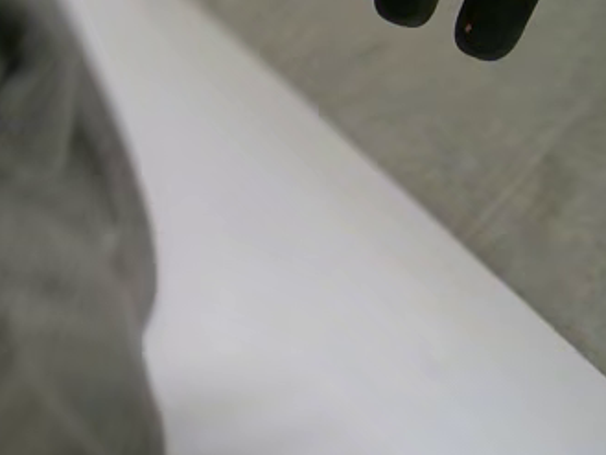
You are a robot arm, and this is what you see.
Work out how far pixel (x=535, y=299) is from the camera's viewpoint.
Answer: 725 mm.
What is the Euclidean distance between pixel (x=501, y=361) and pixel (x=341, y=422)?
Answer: 214 mm.
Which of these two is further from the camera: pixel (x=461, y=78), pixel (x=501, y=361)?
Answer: Pixel (x=461, y=78).
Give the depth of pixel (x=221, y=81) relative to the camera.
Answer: 780 mm.
